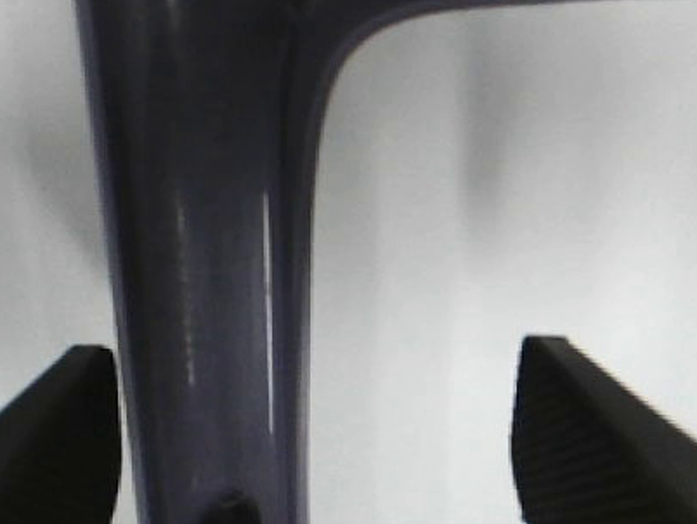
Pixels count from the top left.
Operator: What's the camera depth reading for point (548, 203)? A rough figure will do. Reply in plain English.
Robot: Point (548, 203) sits 15 centimetres from the camera.
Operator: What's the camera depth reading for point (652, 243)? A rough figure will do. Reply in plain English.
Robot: Point (652, 243) sits 16 centimetres from the camera.
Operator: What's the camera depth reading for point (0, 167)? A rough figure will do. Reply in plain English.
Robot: Point (0, 167) sits 12 centimetres from the camera.
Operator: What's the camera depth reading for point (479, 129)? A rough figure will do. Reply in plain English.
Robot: Point (479, 129) sits 14 centimetres from the camera.
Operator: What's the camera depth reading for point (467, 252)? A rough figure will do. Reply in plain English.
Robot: Point (467, 252) sits 15 centimetres from the camera.
